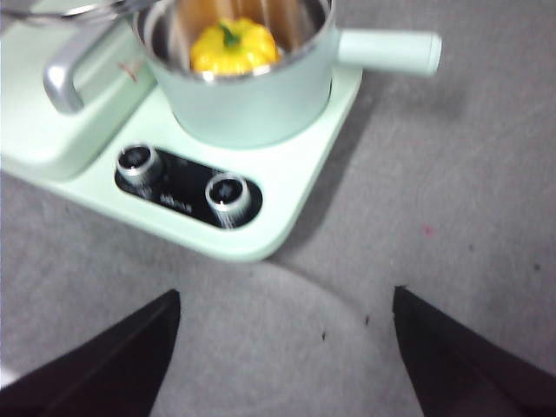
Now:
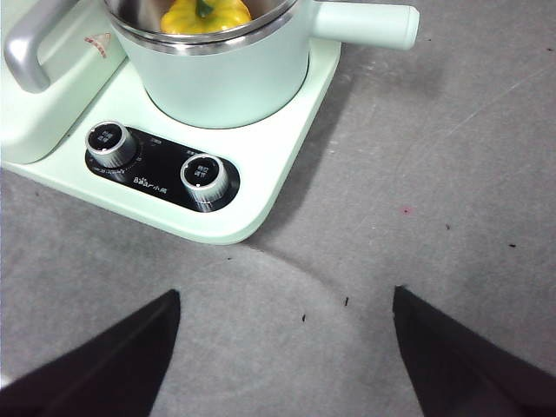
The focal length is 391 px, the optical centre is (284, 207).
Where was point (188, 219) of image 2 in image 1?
[211, 236]
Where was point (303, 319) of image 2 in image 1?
[323, 337]
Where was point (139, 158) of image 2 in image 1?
[166, 177]
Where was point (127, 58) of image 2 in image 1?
[156, 83]
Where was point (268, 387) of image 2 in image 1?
[287, 406]
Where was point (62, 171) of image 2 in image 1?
[91, 189]
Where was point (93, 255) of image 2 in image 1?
[119, 270]
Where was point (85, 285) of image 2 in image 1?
[111, 299]
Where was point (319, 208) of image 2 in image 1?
[339, 226]
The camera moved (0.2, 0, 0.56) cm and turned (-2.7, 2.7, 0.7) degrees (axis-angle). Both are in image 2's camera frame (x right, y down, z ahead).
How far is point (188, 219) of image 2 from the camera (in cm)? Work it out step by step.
Match in image 1: (211, 236)
Lens distortion: small
Corrected for the turn = (211, 236) rotated by (2.7, -2.7, -0.7) degrees = (192, 219)
Disparity in x = 192 - 188 = 4 px, too small to triangulate
Estimated depth ≈ 29.7 cm
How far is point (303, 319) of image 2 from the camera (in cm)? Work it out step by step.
Match in image 1: (323, 337)
Lens distortion: small
Corrected for the turn = (323, 337) rotated by (2.7, -2.7, -0.7) degrees = (305, 316)
Disparity in y = 316 - 319 = -3 px, too small to triangulate
Estimated depth ≈ 31.6 cm
